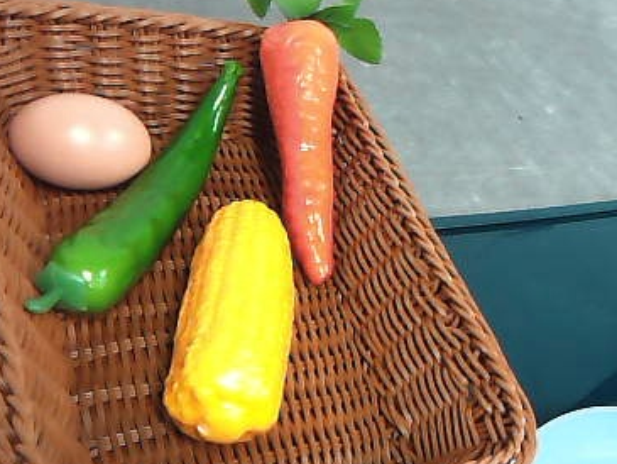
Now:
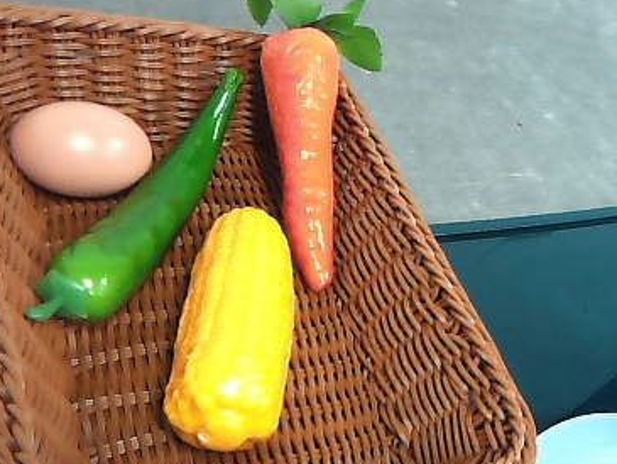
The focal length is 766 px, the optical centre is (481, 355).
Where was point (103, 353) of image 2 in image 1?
[103, 345]
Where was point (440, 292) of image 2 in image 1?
[440, 285]
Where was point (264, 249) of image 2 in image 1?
[263, 242]
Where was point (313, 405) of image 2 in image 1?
[313, 398]
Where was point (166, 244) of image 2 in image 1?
[165, 237]
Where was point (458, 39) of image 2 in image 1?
[459, 32]
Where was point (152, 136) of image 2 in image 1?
[152, 129]
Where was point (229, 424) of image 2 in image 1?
[228, 416]
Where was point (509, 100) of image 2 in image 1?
[510, 94]
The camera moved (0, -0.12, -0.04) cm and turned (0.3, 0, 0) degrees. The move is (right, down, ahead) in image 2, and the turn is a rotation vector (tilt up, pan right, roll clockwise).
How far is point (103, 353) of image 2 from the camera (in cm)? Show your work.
Match in image 1: (103, 345)
Lens distortion: small
With the camera's turn undone = (103, 345) rotated by (-0.3, 0, 0) degrees = (103, 349)
Shift in y = 349 - 353 = -4 px, too small to triangulate
Depth by eye ≈ 33.2 cm
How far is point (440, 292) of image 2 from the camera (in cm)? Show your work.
Match in image 1: (440, 285)
Lens distortion: small
With the camera's turn undone = (440, 285) rotated by (-0.3, 0, 0) degrees = (440, 289)
Shift in y = 289 - 292 = -3 px, too small to triangulate
Depth by eye ≈ 36.3 cm
